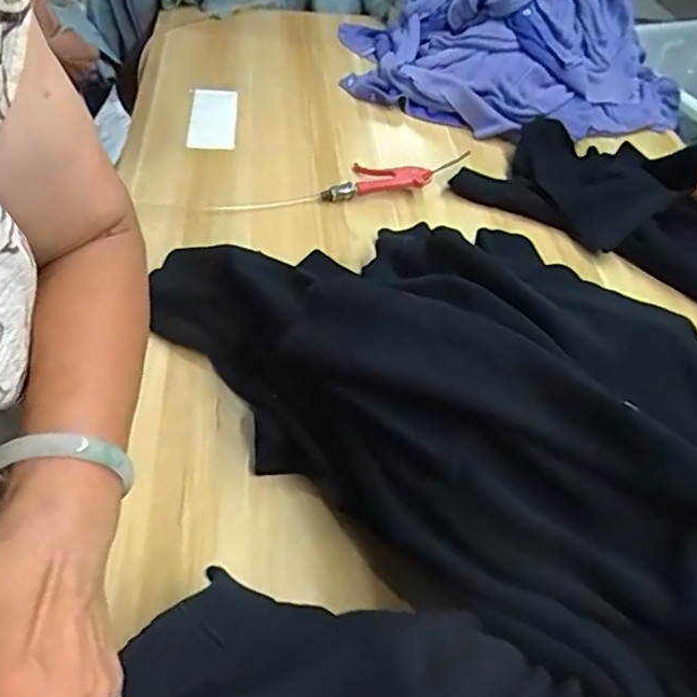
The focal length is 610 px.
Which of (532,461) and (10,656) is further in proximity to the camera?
(532,461)

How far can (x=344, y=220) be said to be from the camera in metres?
0.861

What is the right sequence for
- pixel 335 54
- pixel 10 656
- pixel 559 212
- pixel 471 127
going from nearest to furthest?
pixel 10 656, pixel 559 212, pixel 471 127, pixel 335 54

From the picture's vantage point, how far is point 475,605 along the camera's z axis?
1.498ft

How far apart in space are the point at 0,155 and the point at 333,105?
901 millimetres

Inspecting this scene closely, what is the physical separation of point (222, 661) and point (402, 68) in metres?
1.056

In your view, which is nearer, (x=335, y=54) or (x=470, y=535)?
(x=470, y=535)

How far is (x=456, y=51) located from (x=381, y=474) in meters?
0.894

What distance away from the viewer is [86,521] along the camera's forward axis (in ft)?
0.932

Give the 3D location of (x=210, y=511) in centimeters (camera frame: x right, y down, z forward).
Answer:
(-13.1, 15.4, 57.6)

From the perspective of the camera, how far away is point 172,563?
0.539m

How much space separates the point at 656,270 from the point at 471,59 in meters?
0.500

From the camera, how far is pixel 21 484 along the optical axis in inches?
10.96

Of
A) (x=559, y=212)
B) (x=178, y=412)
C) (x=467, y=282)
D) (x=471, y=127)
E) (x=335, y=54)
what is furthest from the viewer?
(x=335, y=54)

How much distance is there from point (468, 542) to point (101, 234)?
0.340 metres

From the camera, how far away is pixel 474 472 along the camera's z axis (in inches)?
18.75

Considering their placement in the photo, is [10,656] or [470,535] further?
[470,535]

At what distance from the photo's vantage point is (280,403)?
0.616 meters

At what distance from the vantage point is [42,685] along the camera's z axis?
229 millimetres

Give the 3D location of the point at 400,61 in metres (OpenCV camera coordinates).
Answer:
(0.097, -0.542, 1.142)

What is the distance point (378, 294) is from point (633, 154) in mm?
687

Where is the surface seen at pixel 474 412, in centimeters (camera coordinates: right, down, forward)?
(10.0, 5.0, 48.5)

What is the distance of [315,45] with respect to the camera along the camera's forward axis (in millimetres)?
1214
